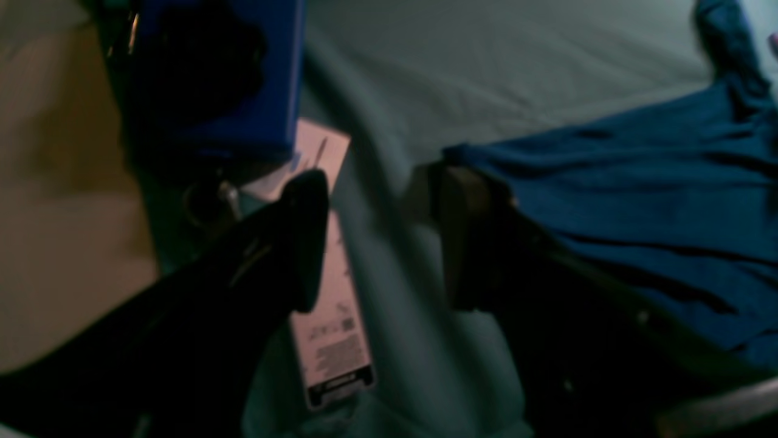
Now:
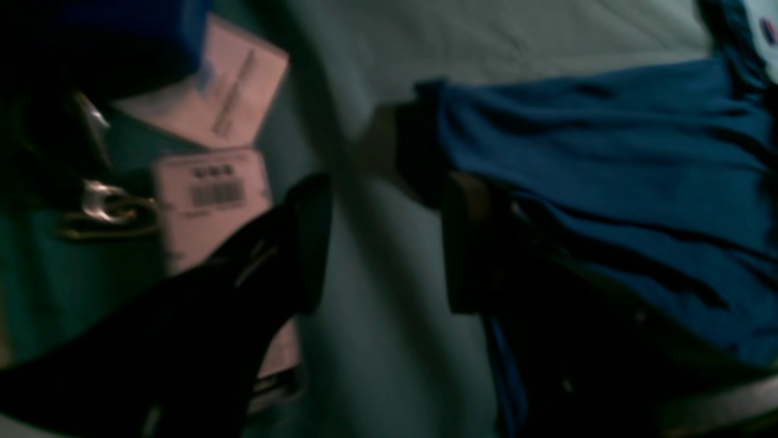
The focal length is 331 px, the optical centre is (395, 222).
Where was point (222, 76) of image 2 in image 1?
[307, 159]
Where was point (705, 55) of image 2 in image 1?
[706, 85]
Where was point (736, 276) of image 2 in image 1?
[745, 286]
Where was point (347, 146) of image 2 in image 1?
[394, 200]
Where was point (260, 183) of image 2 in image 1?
[337, 234]
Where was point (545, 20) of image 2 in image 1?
[547, 80]
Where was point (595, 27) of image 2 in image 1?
[593, 78]
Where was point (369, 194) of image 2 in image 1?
[412, 235]
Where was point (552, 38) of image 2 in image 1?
[554, 93]
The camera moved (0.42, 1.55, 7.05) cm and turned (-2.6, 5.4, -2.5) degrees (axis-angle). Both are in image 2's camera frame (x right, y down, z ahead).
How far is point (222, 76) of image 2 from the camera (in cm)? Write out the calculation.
Same point in image 1: (307, 159)
Lens distortion: small
Corrected for the turn = (307, 159) rotated by (2.6, -5.4, 2.5) degrees = (275, 136)
Disparity in y = 136 - 76 = 60 px
Pixels from centre = 136 - 222 = -86 px
Depth = (focal length * move down - pixels from centre * move ahead) / disparity = (331 * 1.55 - (-86) * 7.05) / 60 = (513.05 - (-606.3)) / 60 = 1119.35 / 60 = 18.7 cm
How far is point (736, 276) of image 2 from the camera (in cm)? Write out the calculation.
Same point in image 1: (745, 286)
Lens distortion: too large to triangulate
Depth ≈ 33.0 cm
